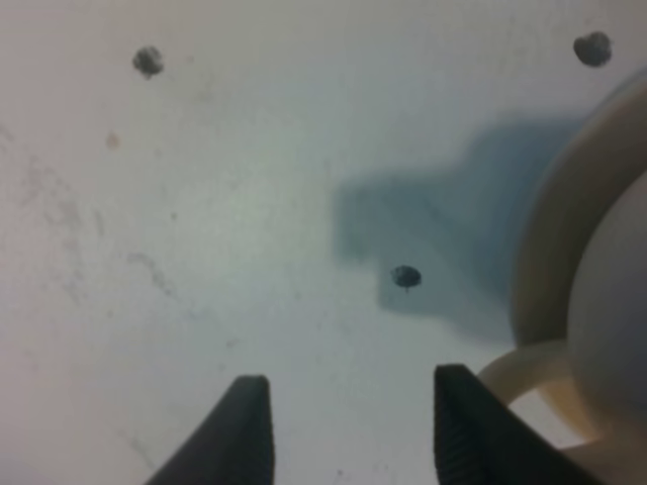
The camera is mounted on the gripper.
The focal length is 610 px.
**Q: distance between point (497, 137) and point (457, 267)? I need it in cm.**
3cm

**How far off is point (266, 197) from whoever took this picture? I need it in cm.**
17cm

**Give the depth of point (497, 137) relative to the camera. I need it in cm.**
15cm

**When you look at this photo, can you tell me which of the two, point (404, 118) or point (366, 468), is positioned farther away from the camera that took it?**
point (366, 468)

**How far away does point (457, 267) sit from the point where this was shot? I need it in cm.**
16cm

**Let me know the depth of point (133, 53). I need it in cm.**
16cm

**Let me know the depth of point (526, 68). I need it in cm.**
15cm

